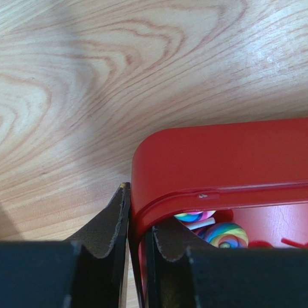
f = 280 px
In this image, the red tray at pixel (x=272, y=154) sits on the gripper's right.
